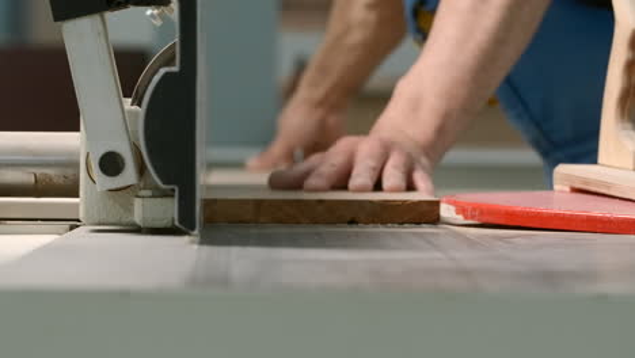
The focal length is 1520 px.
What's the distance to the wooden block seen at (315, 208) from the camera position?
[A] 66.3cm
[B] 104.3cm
[B] 104.3cm
